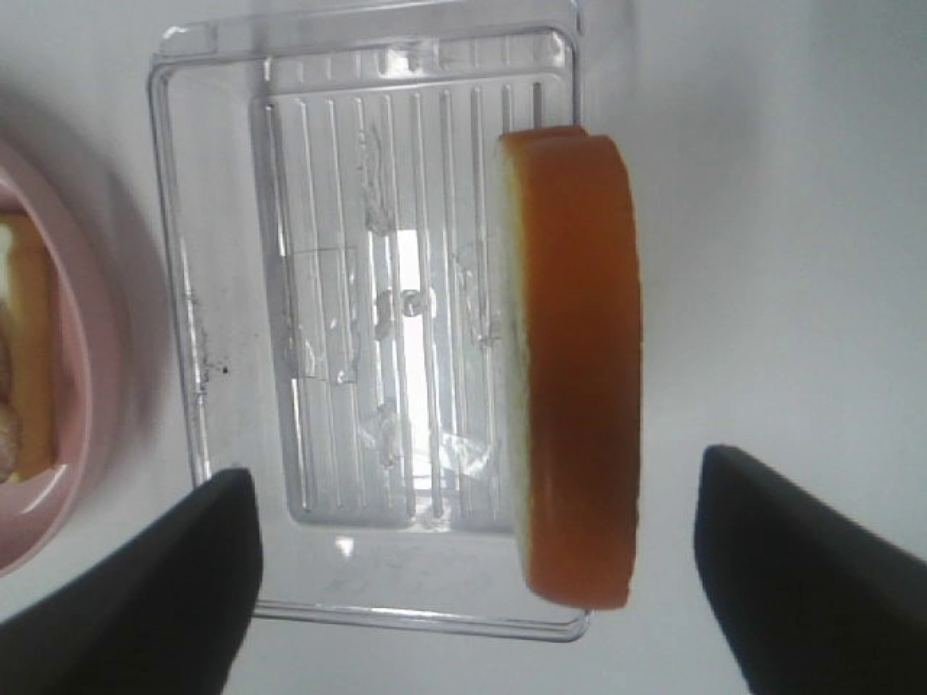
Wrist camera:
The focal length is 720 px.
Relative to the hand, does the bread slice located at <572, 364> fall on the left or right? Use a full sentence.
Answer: The bread slice located at <572, 364> lies to the gripper's right.
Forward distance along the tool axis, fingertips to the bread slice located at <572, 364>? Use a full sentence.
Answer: Only counting the approach direction, the bread slice located at <572, 364> is forward of the fingertip plane by 0.005 m.
